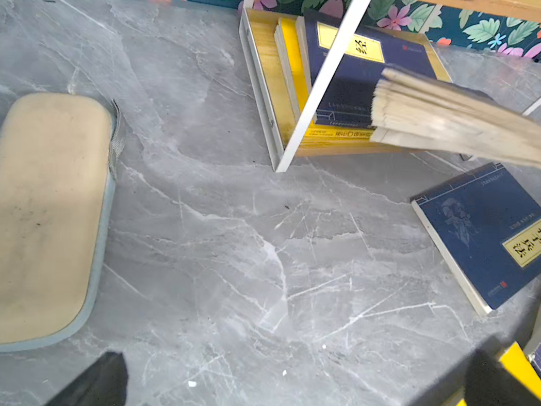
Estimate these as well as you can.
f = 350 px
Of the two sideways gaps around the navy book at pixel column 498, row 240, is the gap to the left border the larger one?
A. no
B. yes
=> B
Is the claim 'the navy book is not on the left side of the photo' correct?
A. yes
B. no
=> A
